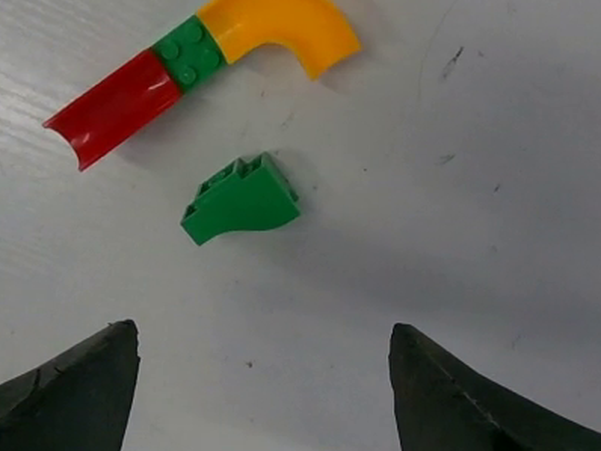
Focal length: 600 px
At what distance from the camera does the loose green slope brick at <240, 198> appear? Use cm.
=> About 17.5 centimetres.
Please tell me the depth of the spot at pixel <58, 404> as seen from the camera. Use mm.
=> Close to 96 millimetres.
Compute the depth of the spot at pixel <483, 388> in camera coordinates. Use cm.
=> I'd say 9.9 centimetres.
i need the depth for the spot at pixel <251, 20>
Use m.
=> 0.157 metres, roughly.
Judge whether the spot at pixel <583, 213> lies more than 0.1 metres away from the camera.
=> yes
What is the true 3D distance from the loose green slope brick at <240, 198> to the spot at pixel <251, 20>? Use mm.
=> They're about 49 millimetres apart.
